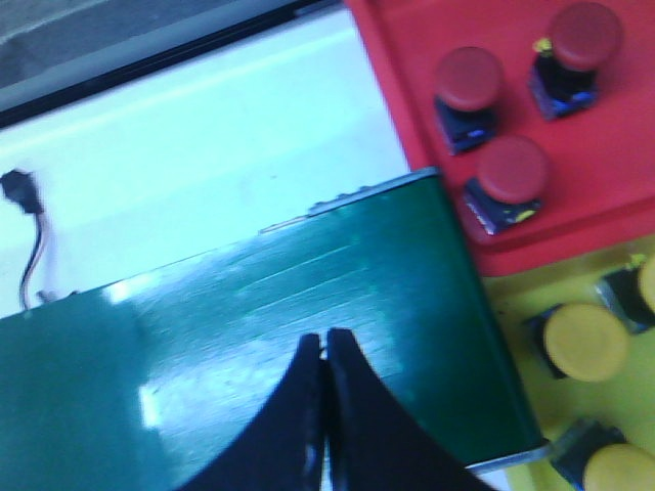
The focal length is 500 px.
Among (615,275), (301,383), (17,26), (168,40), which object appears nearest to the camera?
(301,383)

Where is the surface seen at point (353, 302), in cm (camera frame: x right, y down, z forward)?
(1.6, 3.8, 27.7)

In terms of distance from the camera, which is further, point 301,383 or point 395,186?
point 395,186

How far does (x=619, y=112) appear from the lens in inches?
13.28

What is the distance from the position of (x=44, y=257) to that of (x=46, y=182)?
6.1 centimetres

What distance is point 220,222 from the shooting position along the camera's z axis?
375mm

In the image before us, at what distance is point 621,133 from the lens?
1.097 feet

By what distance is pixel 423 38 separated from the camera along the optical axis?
372 mm

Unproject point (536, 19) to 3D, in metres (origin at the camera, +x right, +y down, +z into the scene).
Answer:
(0.150, -0.151, 0.359)

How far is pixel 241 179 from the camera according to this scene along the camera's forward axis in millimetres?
379

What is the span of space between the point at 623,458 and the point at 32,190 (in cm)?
42.8

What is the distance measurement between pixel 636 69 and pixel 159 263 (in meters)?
0.36

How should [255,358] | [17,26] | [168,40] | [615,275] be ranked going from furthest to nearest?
[168,40]
[17,26]
[615,275]
[255,358]

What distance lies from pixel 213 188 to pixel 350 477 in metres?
0.33

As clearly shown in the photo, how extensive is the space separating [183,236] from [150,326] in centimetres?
9.8

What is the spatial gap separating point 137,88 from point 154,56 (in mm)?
29

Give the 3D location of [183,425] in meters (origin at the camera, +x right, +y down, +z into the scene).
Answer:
(-0.078, 0.106, 0.281)

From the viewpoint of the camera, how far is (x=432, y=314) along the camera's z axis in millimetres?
268

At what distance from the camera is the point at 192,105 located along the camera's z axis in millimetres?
398

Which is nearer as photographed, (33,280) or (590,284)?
(590,284)

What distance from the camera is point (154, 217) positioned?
1.264ft

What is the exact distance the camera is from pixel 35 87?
1.312 feet

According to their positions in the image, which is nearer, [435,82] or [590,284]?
[435,82]
